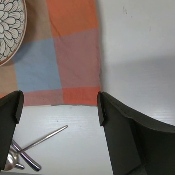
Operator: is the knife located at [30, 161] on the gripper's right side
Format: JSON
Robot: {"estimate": false}
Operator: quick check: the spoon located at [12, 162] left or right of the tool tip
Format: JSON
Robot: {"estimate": "left"}
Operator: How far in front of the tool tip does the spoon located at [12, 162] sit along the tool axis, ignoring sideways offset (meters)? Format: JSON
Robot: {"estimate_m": 0.007}
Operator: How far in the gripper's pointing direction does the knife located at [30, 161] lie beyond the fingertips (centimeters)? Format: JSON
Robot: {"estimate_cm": 1.0}
